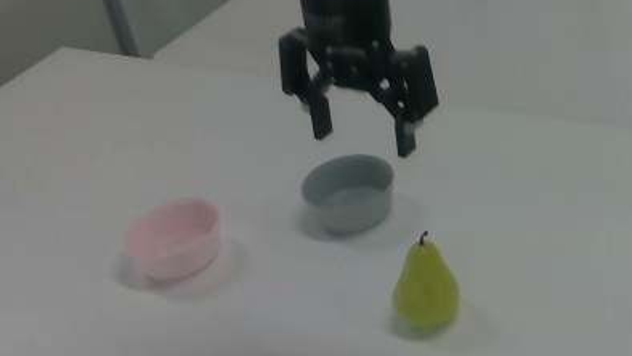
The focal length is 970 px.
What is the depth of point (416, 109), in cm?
83.0
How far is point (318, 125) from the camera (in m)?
0.901
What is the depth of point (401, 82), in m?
0.856
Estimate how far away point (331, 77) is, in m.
0.862
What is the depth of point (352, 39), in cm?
80.4
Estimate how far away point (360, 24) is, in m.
0.800
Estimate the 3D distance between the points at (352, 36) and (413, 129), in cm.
10.6
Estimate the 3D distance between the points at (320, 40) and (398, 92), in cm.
8.4
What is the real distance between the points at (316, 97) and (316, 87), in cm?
1.6
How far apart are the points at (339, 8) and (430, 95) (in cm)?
11.2
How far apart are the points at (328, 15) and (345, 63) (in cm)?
6.2
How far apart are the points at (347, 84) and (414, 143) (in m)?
0.079
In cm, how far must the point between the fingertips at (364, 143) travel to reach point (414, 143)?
5.6
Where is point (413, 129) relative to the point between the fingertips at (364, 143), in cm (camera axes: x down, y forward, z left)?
-1.2, -3.7, -4.6
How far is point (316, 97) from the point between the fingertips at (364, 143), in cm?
6.2
